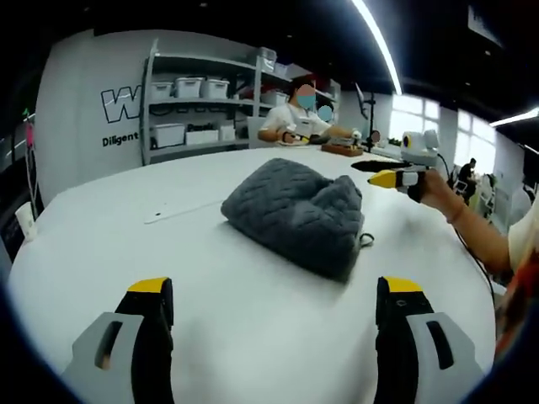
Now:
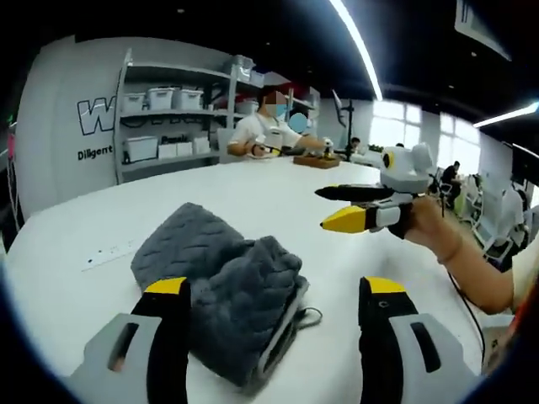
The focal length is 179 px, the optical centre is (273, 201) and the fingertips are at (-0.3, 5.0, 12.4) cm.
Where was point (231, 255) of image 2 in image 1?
[322, 186]
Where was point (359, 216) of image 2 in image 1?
[391, 176]
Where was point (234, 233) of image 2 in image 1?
[319, 174]
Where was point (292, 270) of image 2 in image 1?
[360, 198]
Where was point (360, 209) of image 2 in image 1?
[392, 171]
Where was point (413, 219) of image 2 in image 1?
[426, 185]
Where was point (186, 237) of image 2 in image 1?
[285, 176]
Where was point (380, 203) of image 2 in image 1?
[404, 169]
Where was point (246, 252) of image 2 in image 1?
[330, 185]
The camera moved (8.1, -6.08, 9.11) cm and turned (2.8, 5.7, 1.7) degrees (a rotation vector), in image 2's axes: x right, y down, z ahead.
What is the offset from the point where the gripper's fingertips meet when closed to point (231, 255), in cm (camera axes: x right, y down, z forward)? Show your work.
Same point in image 1: (322, 186)
Lens distortion: small
With the camera's turn undone = (322, 186) rotated by (-2.8, -5.7, -1.7) degrees = (303, 194)
Shift in x = 303 − 231 = 72 px
Pixels from centre = 303 − 273 = 30 px
Depth = (focal length × move right − pixels from centre × move ahead) / shift = (179 × 8.1 − 30 × 9.11) / 72 = (1449.9 − 273.3) / 72 = 1176.6 / 72 = 16.3 cm
Right of the camera ≈ -4.0 cm
Down from the camera ≈ 5.2 cm
Offset = (right, down, depth) − fingertips = (-4.0, 5.2, 16.3) − (-0.3, 5.0, 12.4) = (-3.7, 0.2, 3.9) cm
Between the fingers? no
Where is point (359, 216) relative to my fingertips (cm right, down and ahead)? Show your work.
Same point in image 1: (391, 176)
Lens distortion: too large to triangulate
Depth ≈ 17.5 cm
Right of the camera ≈ 9.2 cm
Down from the camera ≈ 1.6 cm
Offset = (right, down, depth) − fingertips = (9.2, 1.6, 17.5) − (-0.3, 5.0, 12.4) = (9.5, -3.4, 5.1) cm
Between the fingers? no
